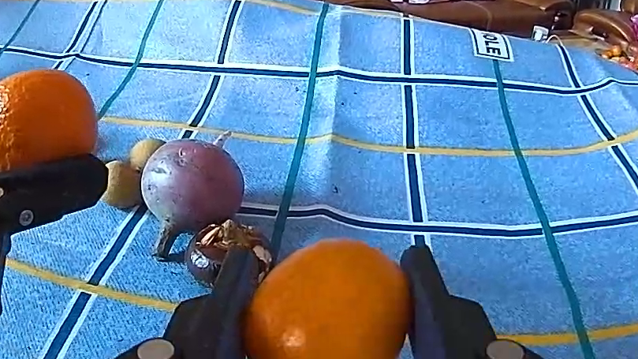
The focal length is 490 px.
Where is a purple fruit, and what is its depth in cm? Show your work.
Location: (190, 183)
Endpoints: (162, 146), (204, 226)
Size in the image = sqrt((204 - 162)^2 + (226 - 146)^2) = 90 px
Actual size ≈ 4.4 cm
Distance = focal length * actual size / size in the image = 490 * 4.4 / 90 = 24.0 cm
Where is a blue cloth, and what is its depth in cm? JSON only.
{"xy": [610, 237], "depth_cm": 24.5}
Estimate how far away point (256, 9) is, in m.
0.425
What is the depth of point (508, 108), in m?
0.366
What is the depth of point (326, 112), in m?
0.363
